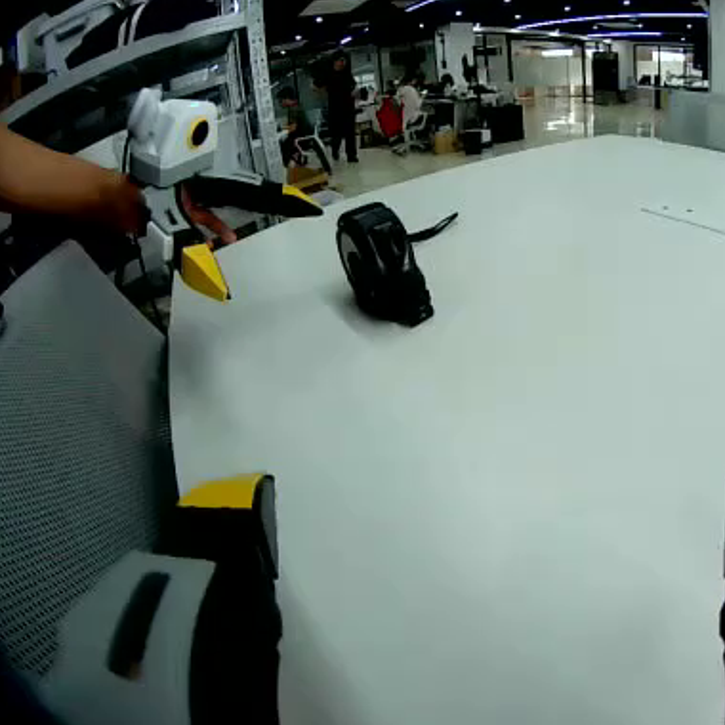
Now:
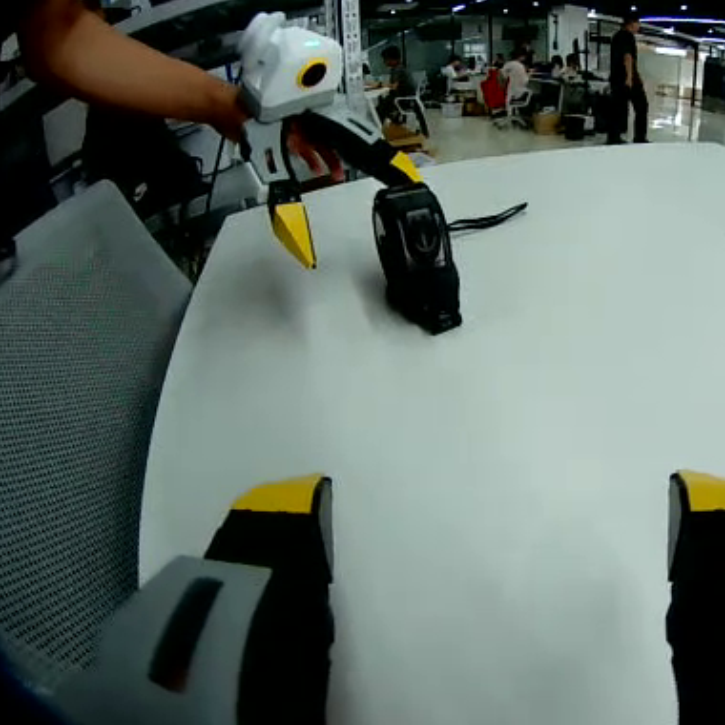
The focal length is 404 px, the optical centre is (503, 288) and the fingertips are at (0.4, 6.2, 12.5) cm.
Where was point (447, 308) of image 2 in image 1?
[422, 301]
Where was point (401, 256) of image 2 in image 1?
[375, 265]
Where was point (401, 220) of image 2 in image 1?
[371, 234]
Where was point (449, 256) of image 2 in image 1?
[412, 261]
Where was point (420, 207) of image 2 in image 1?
[385, 221]
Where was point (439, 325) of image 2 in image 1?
[418, 316]
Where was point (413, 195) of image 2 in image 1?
[375, 213]
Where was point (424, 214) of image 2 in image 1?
[390, 226]
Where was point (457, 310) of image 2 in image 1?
[429, 303]
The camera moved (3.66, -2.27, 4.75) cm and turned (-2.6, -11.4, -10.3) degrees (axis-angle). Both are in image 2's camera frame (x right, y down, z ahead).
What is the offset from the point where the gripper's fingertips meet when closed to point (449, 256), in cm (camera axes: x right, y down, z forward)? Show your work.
Match in image 1: (412, 261)
Lens distortion: small
With the camera's turn undone = (412, 261) rotated by (2.6, 11.4, 10.3) degrees = (501, 235)
Shift in x = 501 − 449 = 52 px
Pixels from centre = 501 − 503 = -2 px
Depth = (focal length × move right − pixels from centre × move ahead) ÷ shift = (404 × 3.66 − (-2) × 4.75) ÷ 52 = (1478.64 − (-9.5)) ÷ 52 = 1488.14 ÷ 52 = 28.6 cm
Right of the camera = (x − centre x) × depth ÷ focal length = (449 − 503) × 28.6 ÷ 404 = -3.8 cm
Down from the camera = (y − centre y) × depth ÷ focal length = (256 − 288) × 28.6 ÷ 404 = -2.3 cm
From the fingertips = (right, down, depth) − fingertips = (-3.8, -2.3, 28.6) − (0.4, 6.2, 12.5) = (-4.2, -8.5, 16.1) cm
Between the fingers? no
